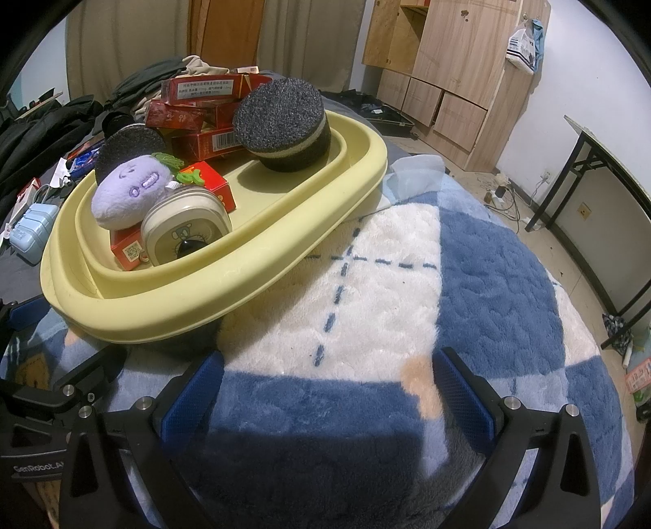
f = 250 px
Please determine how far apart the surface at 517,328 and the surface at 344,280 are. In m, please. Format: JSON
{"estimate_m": 0.111}
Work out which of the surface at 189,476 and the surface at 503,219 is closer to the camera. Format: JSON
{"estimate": "surface at 189,476"}
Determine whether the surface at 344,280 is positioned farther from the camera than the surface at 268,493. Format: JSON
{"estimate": true}
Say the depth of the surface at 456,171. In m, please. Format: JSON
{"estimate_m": 1.344}
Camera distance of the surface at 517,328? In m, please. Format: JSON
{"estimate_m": 0.119}
